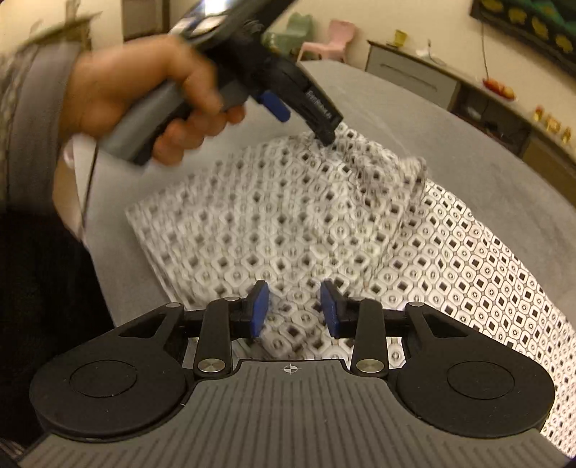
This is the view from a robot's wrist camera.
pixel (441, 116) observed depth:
0.53 meters.
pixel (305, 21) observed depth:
1.83 meters.
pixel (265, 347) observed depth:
0.14 meters.
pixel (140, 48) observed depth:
0.12 meters.
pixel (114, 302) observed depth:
0.17 meters.
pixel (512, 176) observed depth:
0.40 meters.
